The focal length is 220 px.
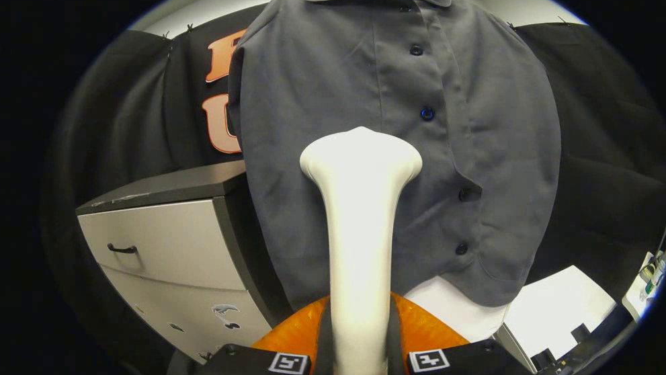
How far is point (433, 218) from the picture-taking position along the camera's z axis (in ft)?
0.746

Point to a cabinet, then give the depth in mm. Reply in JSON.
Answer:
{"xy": [173, 253], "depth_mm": 244}

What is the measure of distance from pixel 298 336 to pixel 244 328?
0.350m

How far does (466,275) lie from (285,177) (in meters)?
0.280

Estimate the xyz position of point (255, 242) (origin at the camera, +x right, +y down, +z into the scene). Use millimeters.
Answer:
(-107, 83, 277)

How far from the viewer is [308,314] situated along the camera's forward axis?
4.11 inches

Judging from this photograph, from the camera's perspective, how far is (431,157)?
21.4 cm

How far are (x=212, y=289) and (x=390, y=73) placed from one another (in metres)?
0.409

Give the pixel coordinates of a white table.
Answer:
(557, 300)

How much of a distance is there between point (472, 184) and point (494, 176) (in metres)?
0.043

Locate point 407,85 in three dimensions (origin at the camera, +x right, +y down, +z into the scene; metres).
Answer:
(0.075, -0.128, 0.203)

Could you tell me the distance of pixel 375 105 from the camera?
0.214 metres

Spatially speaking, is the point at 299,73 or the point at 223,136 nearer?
the point at 299,73

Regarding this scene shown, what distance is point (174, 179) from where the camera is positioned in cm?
33.0

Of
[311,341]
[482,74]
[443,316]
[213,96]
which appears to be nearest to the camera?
[311,341]

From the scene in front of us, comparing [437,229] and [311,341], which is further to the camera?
[437,229]

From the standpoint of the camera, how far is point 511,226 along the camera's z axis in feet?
0.703

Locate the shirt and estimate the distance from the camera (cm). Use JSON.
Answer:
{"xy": [403, 92], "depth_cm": 20.7}

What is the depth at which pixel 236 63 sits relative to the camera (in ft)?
0.632

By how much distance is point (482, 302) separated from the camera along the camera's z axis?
0.244 meters

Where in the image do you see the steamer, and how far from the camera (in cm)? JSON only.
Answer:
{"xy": [360, 226], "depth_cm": 12.8}
